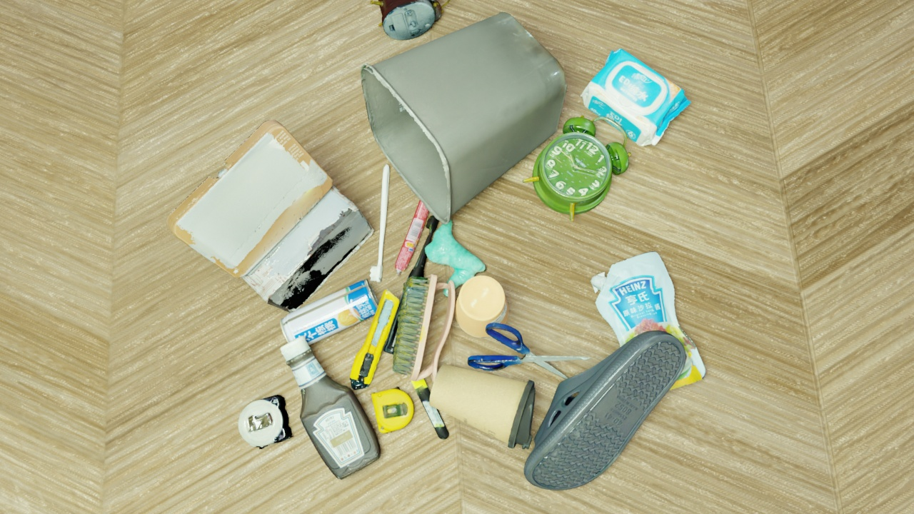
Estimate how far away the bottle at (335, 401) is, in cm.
88.4
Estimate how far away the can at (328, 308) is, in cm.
92.6
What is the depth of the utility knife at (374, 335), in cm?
91.1
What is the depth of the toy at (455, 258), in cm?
94.2
